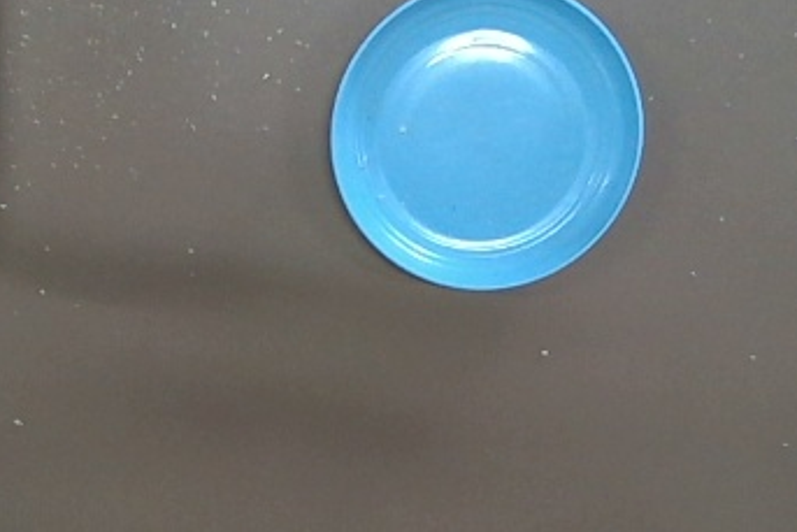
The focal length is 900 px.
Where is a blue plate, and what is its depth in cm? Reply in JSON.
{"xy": [489, 103], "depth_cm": 58.2}
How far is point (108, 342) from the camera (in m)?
0.636
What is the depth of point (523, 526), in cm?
66.5
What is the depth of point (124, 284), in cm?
62.5
